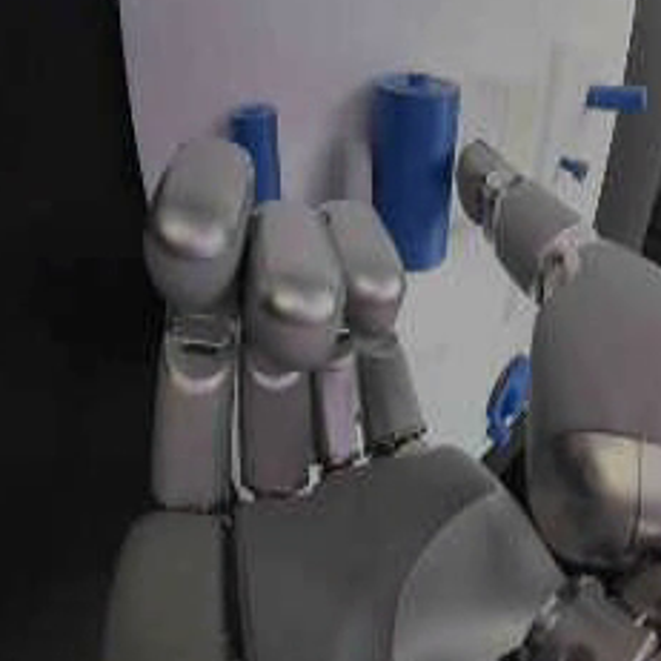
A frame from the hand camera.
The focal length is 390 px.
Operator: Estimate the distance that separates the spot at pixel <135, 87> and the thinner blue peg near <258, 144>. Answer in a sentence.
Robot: I get 40 millimetres.
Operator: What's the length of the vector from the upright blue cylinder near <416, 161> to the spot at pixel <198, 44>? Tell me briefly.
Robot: About 77 millimetres apart.
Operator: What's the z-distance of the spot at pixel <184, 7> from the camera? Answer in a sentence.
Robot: The camera is 91 millimetres from the spot at pixel <184, 7>.
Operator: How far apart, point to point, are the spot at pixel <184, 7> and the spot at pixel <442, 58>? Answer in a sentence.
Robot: It's about 106 millimetres.
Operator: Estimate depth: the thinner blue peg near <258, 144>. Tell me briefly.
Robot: About 101 millimetres from the camera.
